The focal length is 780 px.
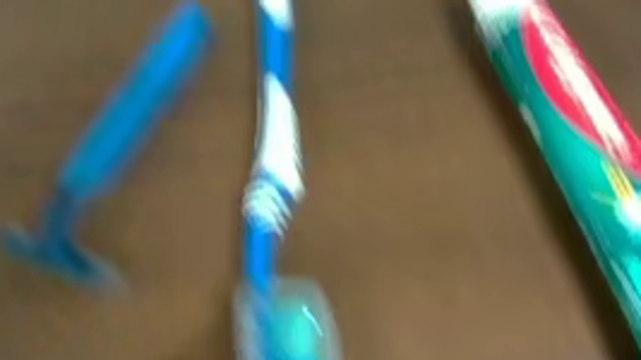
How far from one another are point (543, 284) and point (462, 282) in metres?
0.020

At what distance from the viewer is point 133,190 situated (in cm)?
24.9

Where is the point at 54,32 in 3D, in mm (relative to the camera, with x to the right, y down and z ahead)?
(-105, -59, 295)

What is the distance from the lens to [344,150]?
25.2 centimetres

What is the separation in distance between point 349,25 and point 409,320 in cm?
11.3

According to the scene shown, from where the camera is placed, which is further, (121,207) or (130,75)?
(130,75)

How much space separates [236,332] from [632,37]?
0.516 feet

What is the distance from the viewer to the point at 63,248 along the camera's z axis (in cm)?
23.1

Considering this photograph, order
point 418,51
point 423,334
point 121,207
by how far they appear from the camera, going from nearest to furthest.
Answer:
1. point 423,334
2. point 121,207
3. point 418,51

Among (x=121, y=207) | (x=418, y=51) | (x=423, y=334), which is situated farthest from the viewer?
(x=418, y=51)

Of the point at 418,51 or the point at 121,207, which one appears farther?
the point at 418,51

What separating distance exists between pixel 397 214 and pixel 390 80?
52 mm

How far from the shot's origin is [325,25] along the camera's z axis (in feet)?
0.934

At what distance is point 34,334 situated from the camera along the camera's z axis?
0.221 m

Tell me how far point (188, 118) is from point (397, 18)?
0.082m

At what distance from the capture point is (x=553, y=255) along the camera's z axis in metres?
0.228

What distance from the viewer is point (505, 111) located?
0.842 feet

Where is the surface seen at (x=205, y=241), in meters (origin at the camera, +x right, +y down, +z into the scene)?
(-0.035, 0.019, 0.236)

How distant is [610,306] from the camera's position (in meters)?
0.218

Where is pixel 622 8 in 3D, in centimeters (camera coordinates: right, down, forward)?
(9.6, -5.6, 27.7)

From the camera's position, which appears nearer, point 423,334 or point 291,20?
point 423,334

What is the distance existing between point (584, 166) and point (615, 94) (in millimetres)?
45

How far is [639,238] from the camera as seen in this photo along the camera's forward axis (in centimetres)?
21.2
